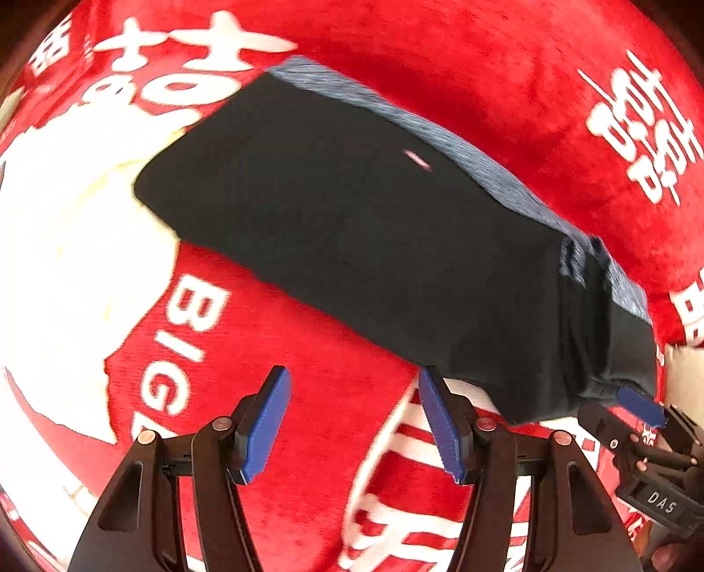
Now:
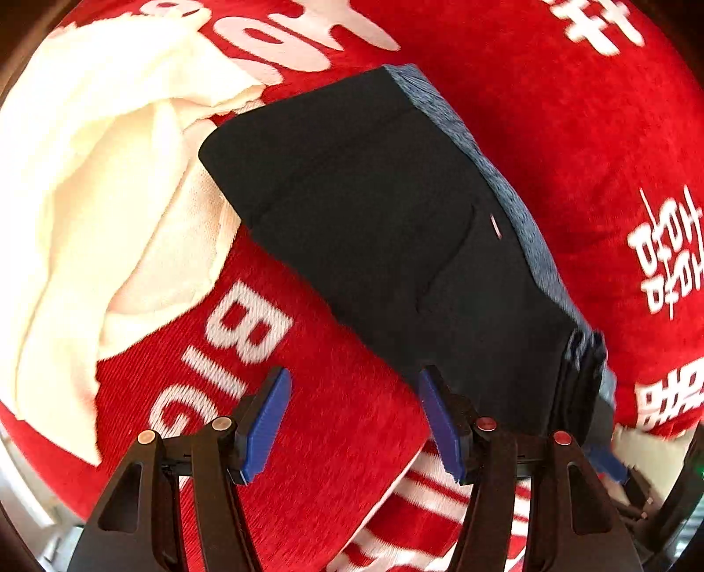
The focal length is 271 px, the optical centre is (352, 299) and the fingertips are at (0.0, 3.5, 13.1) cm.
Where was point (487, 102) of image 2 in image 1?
[382, 55]
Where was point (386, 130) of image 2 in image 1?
[274, 120]
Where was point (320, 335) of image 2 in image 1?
[252, 297]
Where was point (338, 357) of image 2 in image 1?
[273, 313]
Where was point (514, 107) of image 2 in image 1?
[406, 47]
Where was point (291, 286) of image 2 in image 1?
[224, 265]
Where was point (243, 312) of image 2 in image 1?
[192, 294]
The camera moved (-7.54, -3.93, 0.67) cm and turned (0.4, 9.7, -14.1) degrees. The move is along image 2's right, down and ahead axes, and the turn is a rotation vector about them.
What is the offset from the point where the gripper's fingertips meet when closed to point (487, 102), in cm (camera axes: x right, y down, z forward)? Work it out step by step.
Match in image 1: (382, 55)
Lens distortion: too large to triangulate
Depth ≈ 18.1 cm
Right of the camera ≈ 12.8 cm
Down from the camera ≈ -18.7 cm
Offset = (right, down, depth) - fingertips = (12.8, -18.7, 18.1) - (0.0, 3.5, 13.1) = (12.8, -22.2, 5.0) cm
Between the fingers? no
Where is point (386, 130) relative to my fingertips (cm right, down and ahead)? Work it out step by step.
Match in image 1: (274, 120)
Lens distortion: too large to triangulate
Depth ≈ 15.7 cm
Right of the camera ≈ 2.3 cm
Down from the camera ≈ -11.4 cm
Offset = (right, down, depth) - fingertips = (2.3, -11.4, 15.7) - (0.0, 3.5, 13.1) = (2.3, -14.9, 2.6) cm
Between the fingers? no
